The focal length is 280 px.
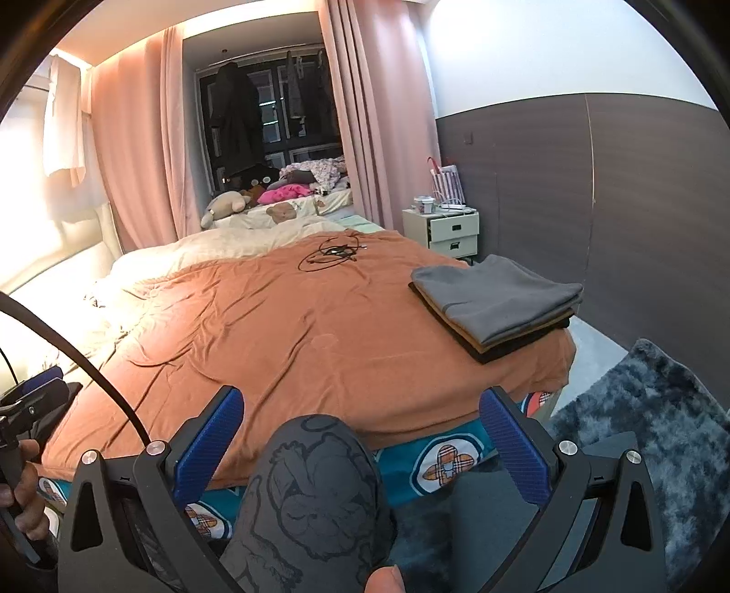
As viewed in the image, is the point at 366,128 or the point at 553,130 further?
the point at 366,128

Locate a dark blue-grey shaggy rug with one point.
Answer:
(639, 424)

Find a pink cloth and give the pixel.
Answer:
(278, 194)

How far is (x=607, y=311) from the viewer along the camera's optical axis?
115.6 cm

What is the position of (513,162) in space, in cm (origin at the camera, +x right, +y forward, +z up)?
(101.5, 154.7, 97.4)

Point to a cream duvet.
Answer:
[219, 247]

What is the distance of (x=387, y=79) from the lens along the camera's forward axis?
5.662 feet

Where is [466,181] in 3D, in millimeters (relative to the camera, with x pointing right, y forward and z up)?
(848, 2037, 1011)

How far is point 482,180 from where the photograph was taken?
1.87 m

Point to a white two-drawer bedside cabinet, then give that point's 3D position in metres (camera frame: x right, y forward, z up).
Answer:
(450, 231), at (0.648, 1.973, 0.560)

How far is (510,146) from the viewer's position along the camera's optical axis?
4.968 ft

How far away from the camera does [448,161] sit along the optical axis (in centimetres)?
215.8

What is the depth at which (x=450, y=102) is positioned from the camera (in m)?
1.87

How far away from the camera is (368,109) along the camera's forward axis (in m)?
1.80

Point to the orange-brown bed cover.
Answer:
(283, 329)

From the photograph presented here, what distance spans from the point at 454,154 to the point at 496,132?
1.699 ft

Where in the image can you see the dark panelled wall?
(639, 205)

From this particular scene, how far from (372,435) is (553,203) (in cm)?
169.3

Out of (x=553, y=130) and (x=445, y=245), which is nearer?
(x=553, y=130)

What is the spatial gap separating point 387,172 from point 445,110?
2.756 feet

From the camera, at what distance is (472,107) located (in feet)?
5.50

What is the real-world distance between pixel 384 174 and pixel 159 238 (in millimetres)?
1741

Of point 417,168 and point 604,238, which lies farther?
point 417,168
